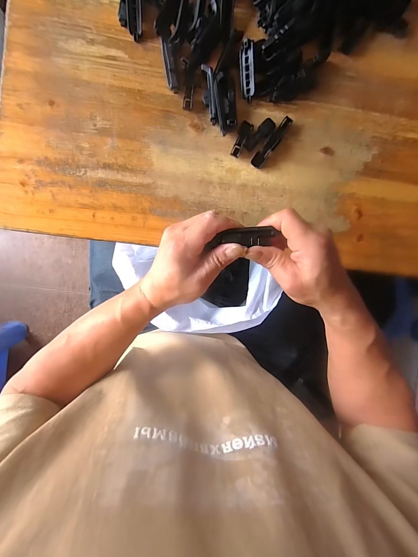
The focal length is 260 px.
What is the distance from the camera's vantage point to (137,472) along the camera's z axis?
192 mm

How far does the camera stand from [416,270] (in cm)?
39.4

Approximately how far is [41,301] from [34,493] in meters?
1.102

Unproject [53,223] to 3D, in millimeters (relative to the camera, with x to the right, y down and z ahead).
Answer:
(-211, -75, 351)

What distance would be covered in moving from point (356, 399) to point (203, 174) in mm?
349

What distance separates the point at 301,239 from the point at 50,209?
0.325 metres

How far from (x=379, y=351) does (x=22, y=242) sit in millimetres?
1277

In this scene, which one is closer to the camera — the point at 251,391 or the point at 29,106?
the point at 251,391

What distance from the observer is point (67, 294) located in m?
1.111

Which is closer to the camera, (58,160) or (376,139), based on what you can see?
(58,160)

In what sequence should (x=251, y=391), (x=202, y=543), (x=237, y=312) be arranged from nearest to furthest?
(x=202, y=543)
(x=251, y=391)
(x=237, y=312)

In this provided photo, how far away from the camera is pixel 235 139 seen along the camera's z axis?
0.370 metres

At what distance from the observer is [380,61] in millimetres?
394

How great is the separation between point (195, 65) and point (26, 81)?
0.741ft

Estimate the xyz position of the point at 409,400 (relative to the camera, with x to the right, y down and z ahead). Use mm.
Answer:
(230, 140, 298)

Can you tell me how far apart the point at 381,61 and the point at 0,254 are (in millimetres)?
1345

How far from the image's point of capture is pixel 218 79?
13.63 inches

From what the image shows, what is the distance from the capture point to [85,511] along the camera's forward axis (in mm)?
167

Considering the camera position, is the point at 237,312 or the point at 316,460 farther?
the point at 237,312

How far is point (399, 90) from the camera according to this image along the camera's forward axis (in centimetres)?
39.9

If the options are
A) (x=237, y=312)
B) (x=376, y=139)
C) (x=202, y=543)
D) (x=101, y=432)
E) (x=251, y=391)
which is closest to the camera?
(x=202, y=543)

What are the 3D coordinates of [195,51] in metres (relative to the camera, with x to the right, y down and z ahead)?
(-0.018, -0.311, 0.356)

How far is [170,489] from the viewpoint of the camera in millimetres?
185
